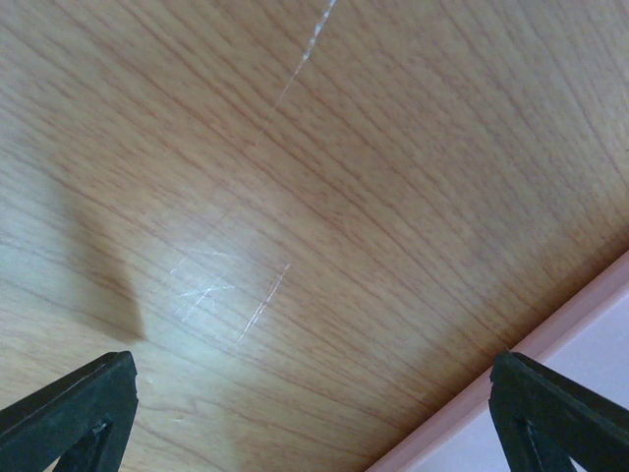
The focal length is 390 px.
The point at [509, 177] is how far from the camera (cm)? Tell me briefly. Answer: It's roughly 10.5 centimetres from the lens.
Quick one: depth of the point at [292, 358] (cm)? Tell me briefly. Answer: The point at [292, 358] sits about 11.9 centimetres away.
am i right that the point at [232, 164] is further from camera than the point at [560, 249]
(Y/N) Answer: N
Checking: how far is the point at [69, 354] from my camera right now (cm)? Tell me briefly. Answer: Approximately 10.2 centimetres.
